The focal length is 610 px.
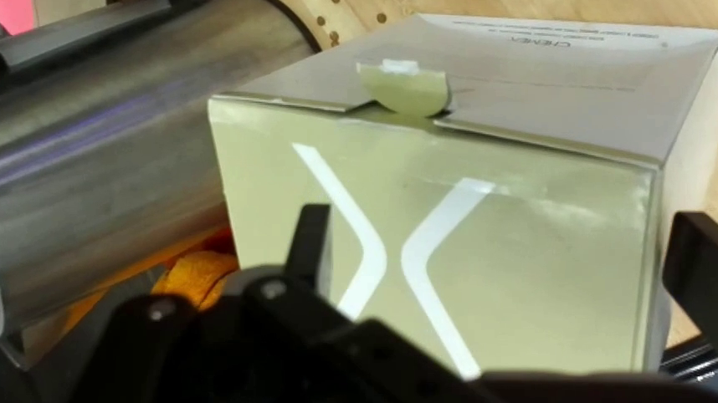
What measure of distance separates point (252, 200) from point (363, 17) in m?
0.176

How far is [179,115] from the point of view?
0.337 meters

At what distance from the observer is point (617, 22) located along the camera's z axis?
0.917 ft

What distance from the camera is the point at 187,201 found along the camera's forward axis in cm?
33.9

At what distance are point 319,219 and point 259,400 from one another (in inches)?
1.70

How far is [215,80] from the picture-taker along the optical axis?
0.353 metres

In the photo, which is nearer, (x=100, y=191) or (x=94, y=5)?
(x=100, y=191)

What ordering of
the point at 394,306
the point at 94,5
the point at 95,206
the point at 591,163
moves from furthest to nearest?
the point at 94,5 → the point at 95,206 → the point at 394,306 → the point at 591,163

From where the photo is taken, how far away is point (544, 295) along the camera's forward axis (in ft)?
0.581

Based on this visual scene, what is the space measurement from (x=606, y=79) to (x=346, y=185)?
97 mm

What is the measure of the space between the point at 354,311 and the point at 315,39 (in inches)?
8.70

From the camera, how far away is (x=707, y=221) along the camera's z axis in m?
0.146

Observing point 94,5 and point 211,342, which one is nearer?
point 211,342

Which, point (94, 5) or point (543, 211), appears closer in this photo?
point (543, 211)

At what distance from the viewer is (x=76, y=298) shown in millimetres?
317

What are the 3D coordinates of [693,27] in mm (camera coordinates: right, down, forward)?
(149, -78, 263)

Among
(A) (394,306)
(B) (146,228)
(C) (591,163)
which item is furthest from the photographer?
(B) (146,228)

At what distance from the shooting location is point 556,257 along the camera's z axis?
169 millimetres

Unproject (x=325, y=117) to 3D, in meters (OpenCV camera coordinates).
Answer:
(-0.011, -0.027, 0.197)

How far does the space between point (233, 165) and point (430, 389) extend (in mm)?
162

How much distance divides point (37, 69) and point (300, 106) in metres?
0.179

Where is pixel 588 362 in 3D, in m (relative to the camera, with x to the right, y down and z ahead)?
(0.067, 0.047, 0.178)

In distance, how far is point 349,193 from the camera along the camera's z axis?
204 millimetres
